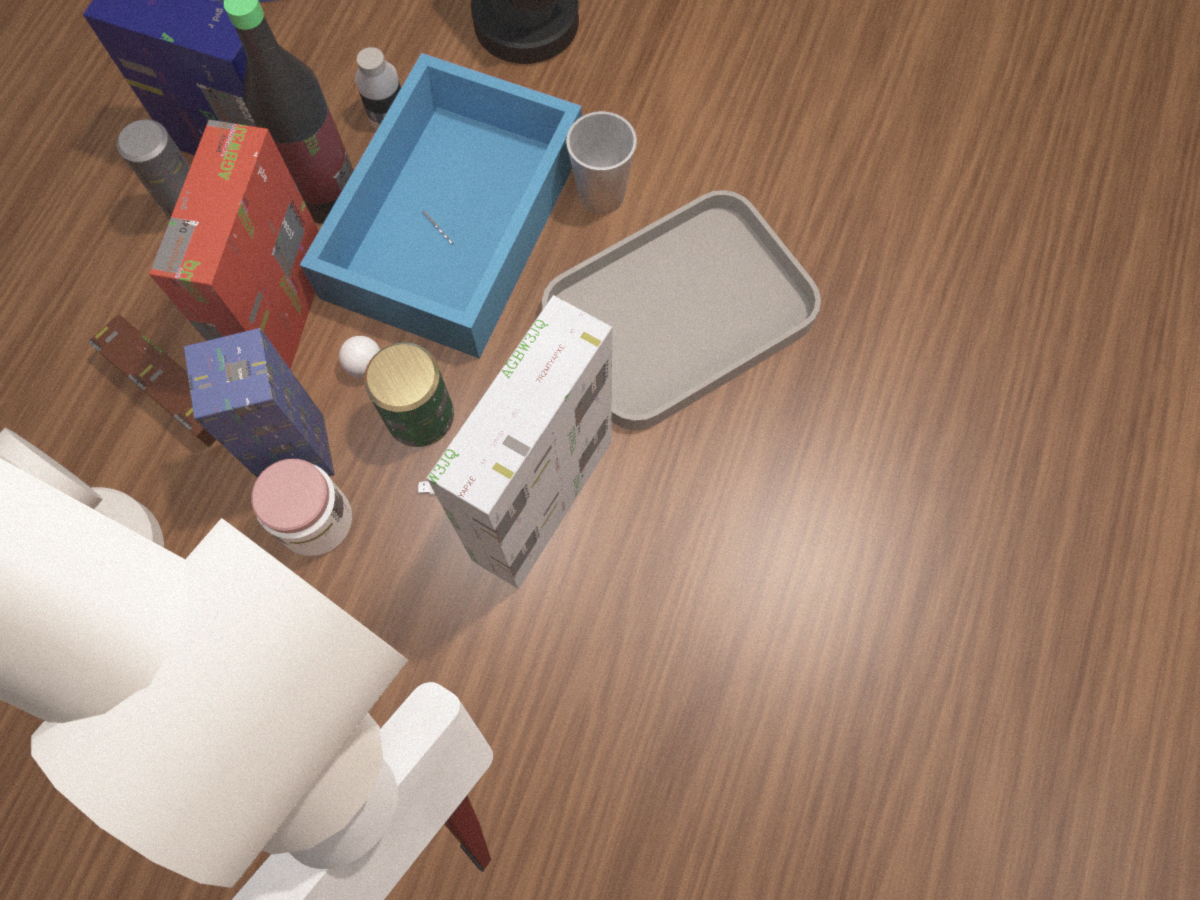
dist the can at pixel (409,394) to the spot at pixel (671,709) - 40.0 cm
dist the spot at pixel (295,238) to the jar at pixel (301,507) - 29.8 cm
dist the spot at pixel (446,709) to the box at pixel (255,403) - 43.8 cm
